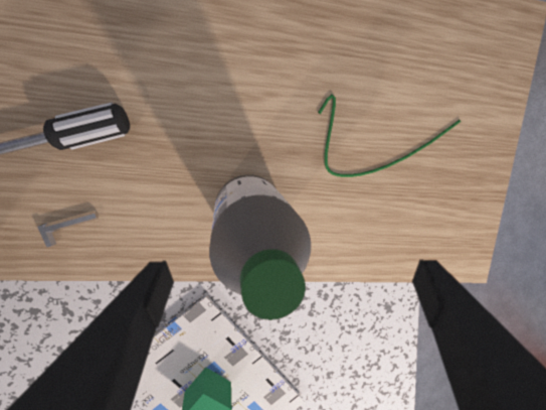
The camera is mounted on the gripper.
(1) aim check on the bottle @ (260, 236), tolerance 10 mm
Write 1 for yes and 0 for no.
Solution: 0
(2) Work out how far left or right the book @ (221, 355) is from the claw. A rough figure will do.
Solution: Probably 68 mm to the left.
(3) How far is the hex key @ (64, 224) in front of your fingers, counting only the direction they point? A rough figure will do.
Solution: It's 119 mm.
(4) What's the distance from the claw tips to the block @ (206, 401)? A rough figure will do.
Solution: approx 248 mm
